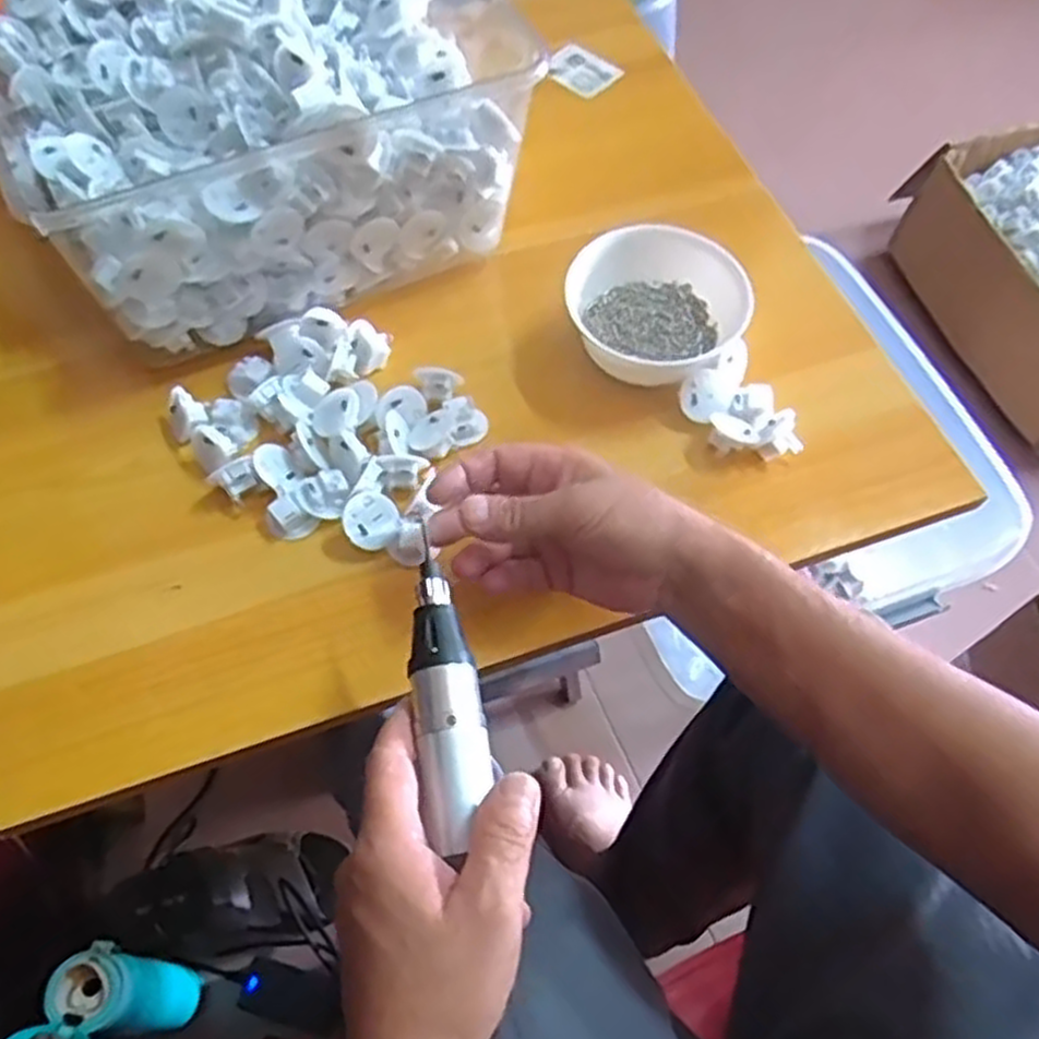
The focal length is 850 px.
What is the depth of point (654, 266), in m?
0.541
